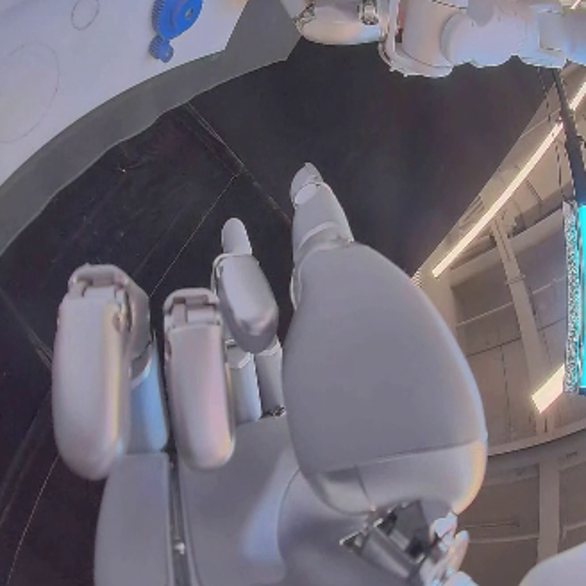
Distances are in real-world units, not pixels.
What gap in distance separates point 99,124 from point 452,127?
131.8 cm

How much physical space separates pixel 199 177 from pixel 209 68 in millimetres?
479

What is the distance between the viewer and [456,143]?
0.938 meters

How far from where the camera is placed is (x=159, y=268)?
0.696 metres

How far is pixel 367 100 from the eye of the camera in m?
0.853

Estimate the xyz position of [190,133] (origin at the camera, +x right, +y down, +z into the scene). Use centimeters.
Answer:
(-35.8, -43.3, 71.1)

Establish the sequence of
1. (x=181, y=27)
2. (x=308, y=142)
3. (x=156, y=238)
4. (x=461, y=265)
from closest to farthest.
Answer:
(x=181, y=27), (x=156, y=238), (x=308, y=142), (x=461, y=265)

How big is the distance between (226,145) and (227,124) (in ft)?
0.251

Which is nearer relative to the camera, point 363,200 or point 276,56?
point 276,56

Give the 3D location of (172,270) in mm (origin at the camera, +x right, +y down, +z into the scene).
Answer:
(-389, -53, 722)

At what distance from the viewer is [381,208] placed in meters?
1.113

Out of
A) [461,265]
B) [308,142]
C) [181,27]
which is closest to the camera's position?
[181,27]

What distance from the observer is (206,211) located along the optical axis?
78.2 cm

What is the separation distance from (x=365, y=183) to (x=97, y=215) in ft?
3.467

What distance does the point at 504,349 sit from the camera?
198.7 cm

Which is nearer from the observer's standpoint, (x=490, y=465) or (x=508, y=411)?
(x=490, y=465)

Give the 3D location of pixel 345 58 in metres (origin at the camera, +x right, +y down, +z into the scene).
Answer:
(0.203, -0.741, 0.755)

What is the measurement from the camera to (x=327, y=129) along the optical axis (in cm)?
91.2

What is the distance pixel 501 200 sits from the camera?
5.734ft

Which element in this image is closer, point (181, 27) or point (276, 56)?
point (181, 27)

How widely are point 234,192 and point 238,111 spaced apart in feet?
0.897

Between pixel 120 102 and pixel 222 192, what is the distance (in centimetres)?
63.6

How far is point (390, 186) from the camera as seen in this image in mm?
1059
